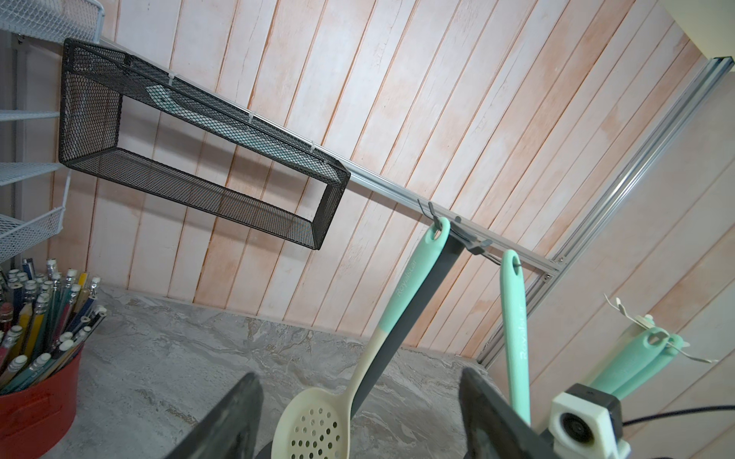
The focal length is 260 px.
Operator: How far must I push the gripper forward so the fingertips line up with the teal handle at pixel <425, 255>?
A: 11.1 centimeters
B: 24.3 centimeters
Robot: A
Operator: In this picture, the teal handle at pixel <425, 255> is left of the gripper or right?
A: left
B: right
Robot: B
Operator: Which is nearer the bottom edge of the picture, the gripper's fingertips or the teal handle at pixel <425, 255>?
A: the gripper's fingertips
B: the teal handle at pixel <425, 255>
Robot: A
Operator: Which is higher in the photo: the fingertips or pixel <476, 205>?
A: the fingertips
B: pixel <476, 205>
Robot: B
